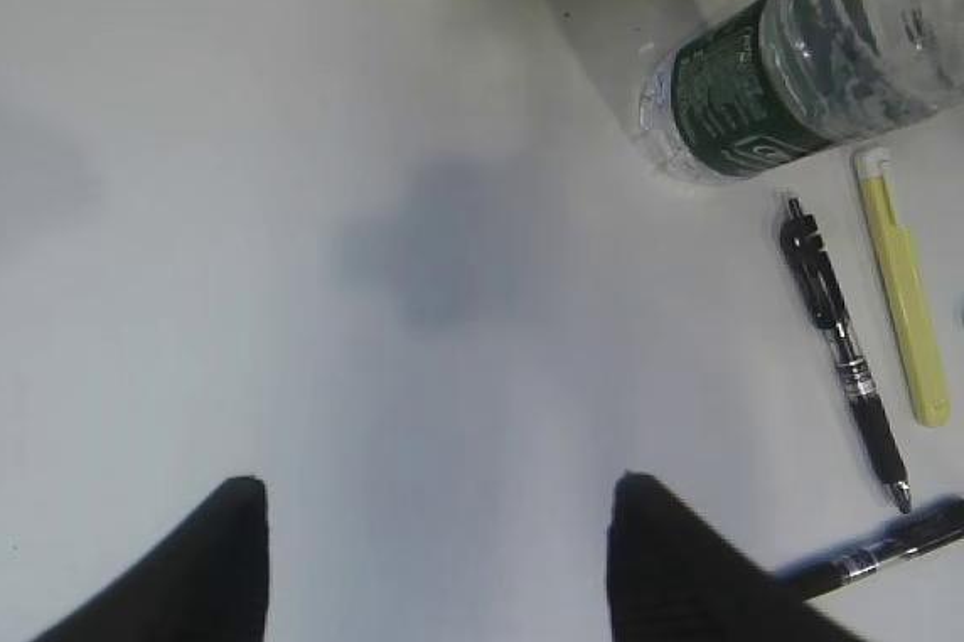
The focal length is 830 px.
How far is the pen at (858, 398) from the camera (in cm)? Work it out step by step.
Actual size ≈ 14.4 cm
Endpoints: (785, 198), (898, 507)
Size in pixels = √((898 − 785)² + (507 − 198)²) = 329 px
Distance from the camera = focal length × actual size / size in pixels = 830 × 14.4 / 329 = 36.3 cm
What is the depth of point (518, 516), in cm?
31.9
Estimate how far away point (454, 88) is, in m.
0.321
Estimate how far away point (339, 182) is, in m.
0.306
